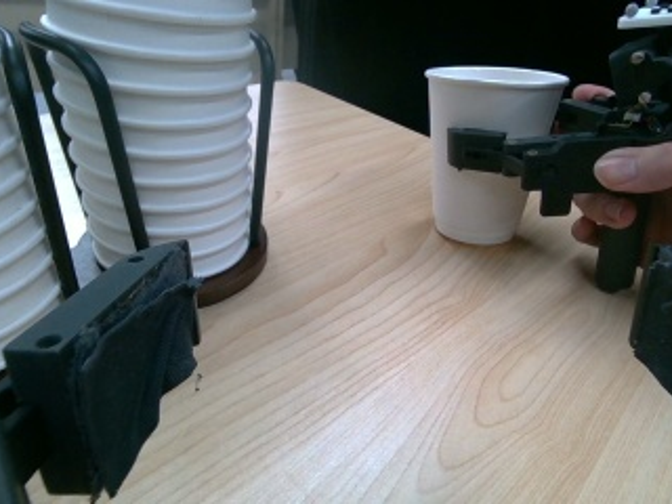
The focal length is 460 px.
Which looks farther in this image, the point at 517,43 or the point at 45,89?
the point at 517,43

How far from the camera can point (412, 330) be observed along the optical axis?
25.1 centimetres

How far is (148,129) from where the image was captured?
199 mm

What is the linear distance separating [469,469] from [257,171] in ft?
0.596

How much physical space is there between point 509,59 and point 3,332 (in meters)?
1.116

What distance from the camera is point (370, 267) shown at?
0.295m

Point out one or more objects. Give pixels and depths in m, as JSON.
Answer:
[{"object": "upright white paper cup", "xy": [481, 206], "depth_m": 0.303}]

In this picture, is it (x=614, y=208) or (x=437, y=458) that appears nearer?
(x=437, y=458)

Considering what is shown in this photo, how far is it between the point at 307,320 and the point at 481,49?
1054 millimetres

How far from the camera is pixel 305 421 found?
0.200 metres

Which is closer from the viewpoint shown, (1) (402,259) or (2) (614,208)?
(2) (614,208)

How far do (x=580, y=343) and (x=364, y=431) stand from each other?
141mm

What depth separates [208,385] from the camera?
0.694 feet

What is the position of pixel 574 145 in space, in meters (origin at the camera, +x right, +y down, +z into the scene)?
(0.123, -0.055, 0.226)

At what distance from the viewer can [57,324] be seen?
0.220 feet

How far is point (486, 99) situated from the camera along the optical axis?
265mm

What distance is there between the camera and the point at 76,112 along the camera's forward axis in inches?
7.98

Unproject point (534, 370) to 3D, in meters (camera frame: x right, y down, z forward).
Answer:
(0.104, 0.062, 0.232)
